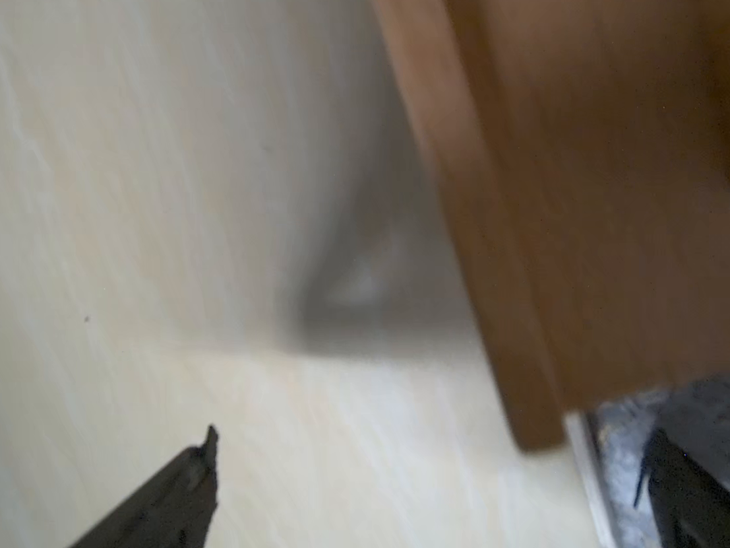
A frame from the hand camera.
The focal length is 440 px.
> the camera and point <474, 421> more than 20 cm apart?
No
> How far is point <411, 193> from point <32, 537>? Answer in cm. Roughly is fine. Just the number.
24
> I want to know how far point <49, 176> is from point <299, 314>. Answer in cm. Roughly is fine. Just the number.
9
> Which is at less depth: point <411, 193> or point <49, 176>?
point <411, 193>
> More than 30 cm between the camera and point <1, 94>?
No
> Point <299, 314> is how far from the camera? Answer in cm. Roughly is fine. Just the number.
13
